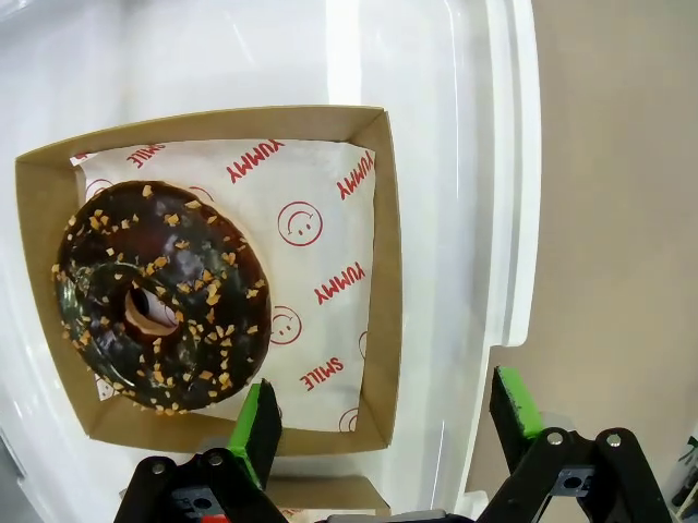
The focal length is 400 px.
Q: Next, the distance between the spot at pixel (244, 242) and the chocolate nut-topped donut located at (158, 295).
A: Estimated: 3.7 cm.
Q: Compute the depth of the chocolate nut-topped donut located at (158, 295) in camera coordinates.
A: Somewhere near 12.9 cm.
Q: In terms of distance to the camera, which is greater: the spot at pixel (80, 295) or the spot at pixel (328, 345)?
A: Farther: the spot at pixel (328, 345)
Q: The spot at pixel (244, 242) is how far from the camera?
A: It's roughly 13.5 cm from the lens.
Q: Is the spot at pixel (264, 426) nearer to the point the photo was taken from than the spot at pixel (390, 382)? Answer yes or no.
A: Yes
